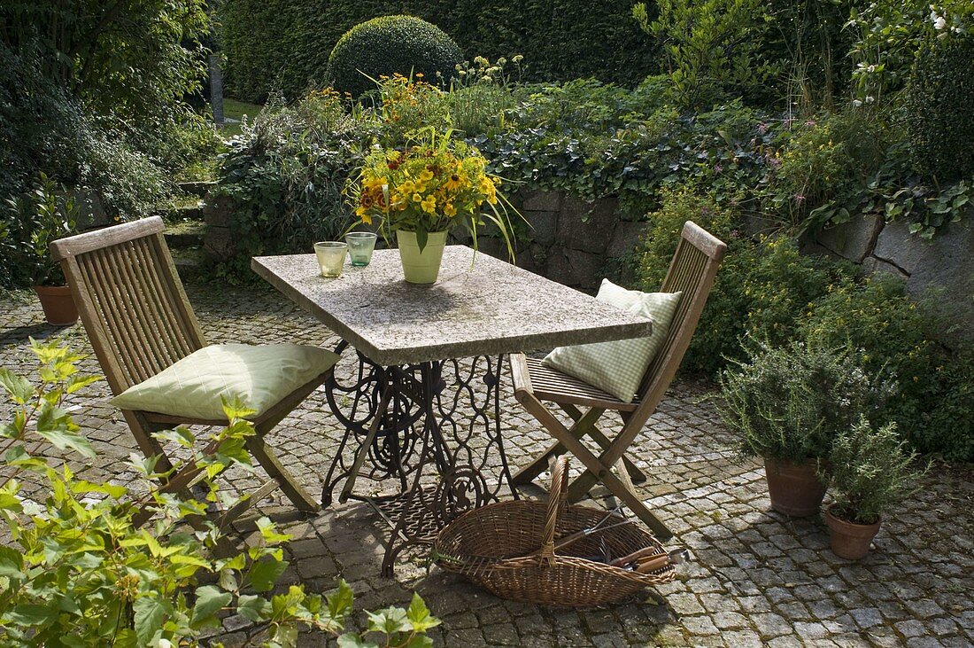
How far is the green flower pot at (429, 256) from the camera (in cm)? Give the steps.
Edges: (415, 232), (415, 284)
Actual size ≈ 20.0 cm
Apparent size = 284 − 232 = 52 px
Focal length ≈ 840 px
Distance from the camera = focal length × actual size ÷ apparent size = 840 × 20.0 ÷ 52 = 323.1 cm
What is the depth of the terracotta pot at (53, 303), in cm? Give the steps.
Edges: (33, 287), (76, 322)
Actual size ≈ 38.4 cm
Apparent size = √((76 − 33)² + (322 − 287)²) = 55 px
Distance from the camera = focal length × actual size ÷ apparent size = 840 × 38.4 ÷ 55 = 586.5 cm
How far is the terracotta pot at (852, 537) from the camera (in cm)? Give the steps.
Edges: (825, 523), (880, 523)
Actual size ≈ 20.3 cm
Apparent size = 880 − 825 = 55 px
Distance from the camera = focal length × actual size ÷ apparent size = 840 × 20.3 ÷ 55 = 310.0 cm
